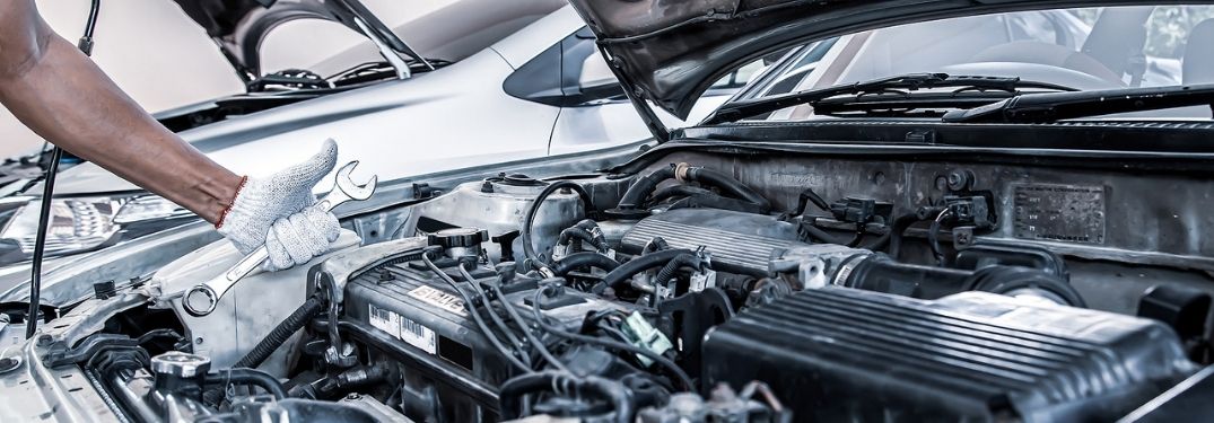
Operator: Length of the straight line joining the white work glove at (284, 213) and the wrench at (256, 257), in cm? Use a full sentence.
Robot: Measured point to point, the white work glove at (284, 213) and the wrench at (256, 257) are 7.0 cm apart.
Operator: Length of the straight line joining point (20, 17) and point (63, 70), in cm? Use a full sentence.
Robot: Measured point to point, point (20, 17) and point (63, 70) are 9.4 cm apart.
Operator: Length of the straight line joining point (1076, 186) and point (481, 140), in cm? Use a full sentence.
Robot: Measured point to point, point (1076, 186) and point (481, 140) are 119.5 cm apart.
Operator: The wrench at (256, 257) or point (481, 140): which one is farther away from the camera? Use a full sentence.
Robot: In this photo, of the wrench at (256, 257) and point (481, 140), the more distant one is point (481, 140).
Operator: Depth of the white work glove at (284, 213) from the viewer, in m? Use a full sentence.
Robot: The white work glove at (284, 213) is at a depth of 1.500 m.
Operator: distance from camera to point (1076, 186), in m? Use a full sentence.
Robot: From where the picture was taken, point (1076, 186) is about 1.239 m away.
